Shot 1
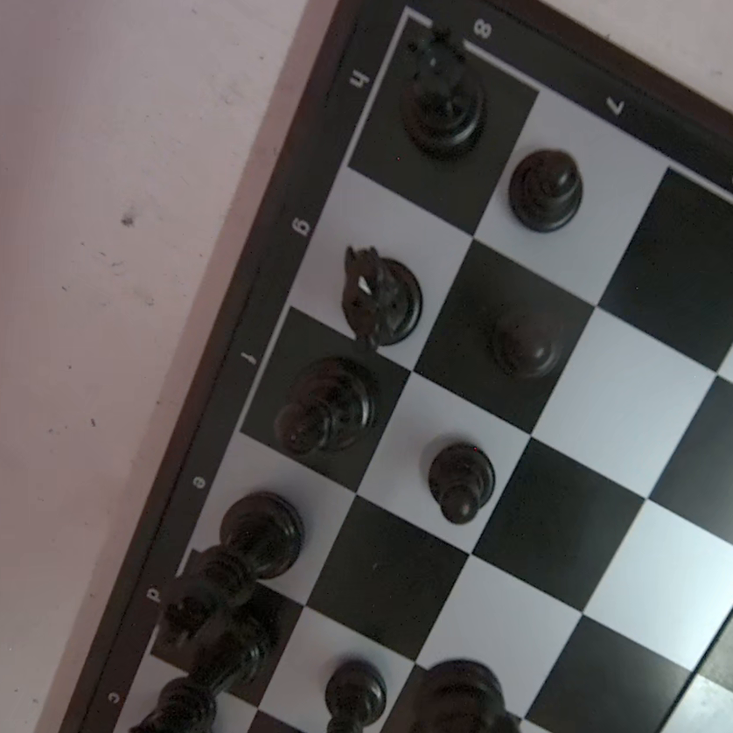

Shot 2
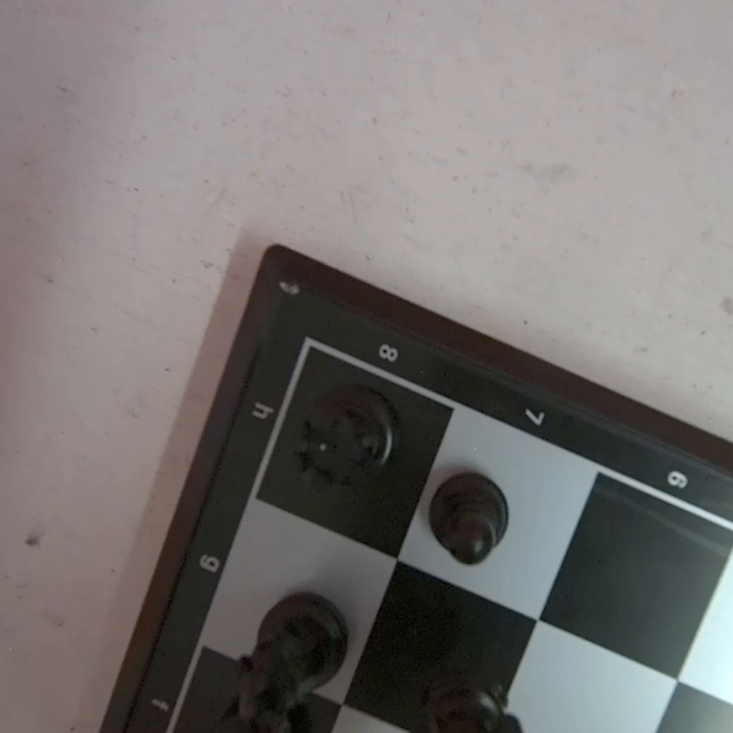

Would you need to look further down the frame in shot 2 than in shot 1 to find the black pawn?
Yes.
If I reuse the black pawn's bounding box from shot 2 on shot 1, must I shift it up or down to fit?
Up.
